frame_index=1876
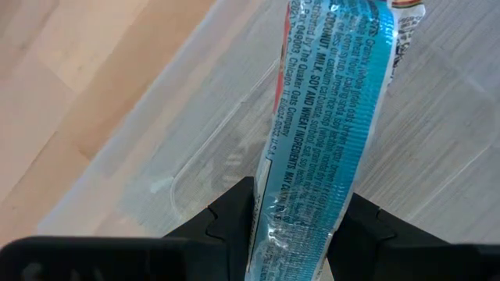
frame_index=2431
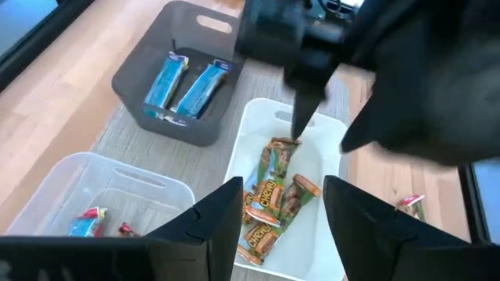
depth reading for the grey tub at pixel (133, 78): 0.332 m.
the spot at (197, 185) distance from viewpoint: 0.337 m.
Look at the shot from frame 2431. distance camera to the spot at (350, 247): 0.077 m.
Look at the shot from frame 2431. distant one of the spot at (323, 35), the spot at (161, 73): The spot at (161, 73).
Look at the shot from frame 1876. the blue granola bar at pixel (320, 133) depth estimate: 0.064 m.
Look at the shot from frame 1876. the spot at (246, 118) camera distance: 0.149 m.
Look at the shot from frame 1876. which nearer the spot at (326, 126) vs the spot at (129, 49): The spot at (326, 126).
